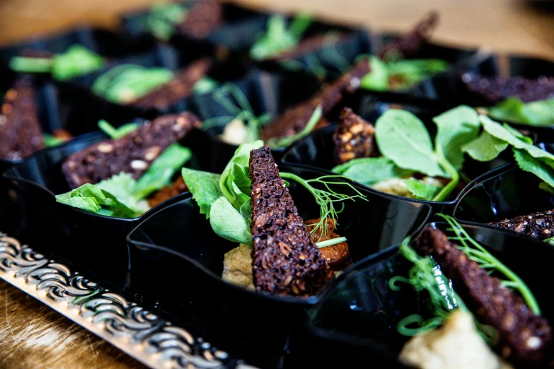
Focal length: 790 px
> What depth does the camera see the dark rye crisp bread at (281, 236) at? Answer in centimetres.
20.9 centimeters.
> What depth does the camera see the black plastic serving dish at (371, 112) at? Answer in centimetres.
28.4 centimeters.
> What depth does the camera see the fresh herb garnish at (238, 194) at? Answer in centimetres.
22.6 centimeters.
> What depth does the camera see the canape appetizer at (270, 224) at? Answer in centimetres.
21.0 centimeters.
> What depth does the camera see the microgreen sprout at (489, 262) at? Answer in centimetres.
20.4 centimeters.
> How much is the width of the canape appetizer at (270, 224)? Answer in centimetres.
5.0 centimeters.
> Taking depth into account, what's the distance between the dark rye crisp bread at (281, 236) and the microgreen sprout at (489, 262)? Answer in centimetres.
5.4 centimeters.
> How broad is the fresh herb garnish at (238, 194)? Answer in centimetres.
3.0 centimeters.
